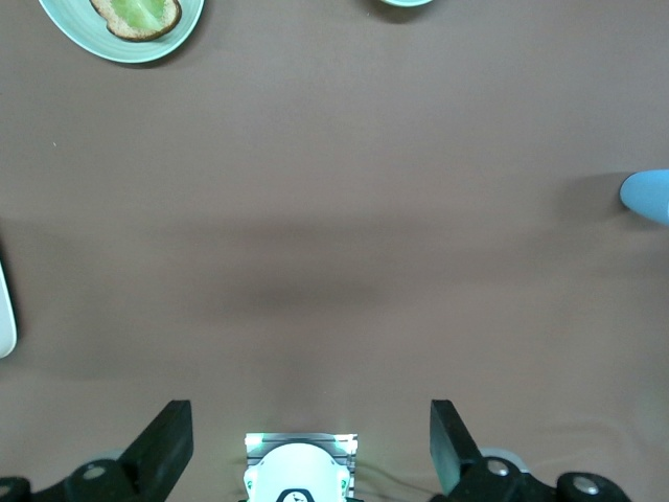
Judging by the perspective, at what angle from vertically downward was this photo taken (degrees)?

18

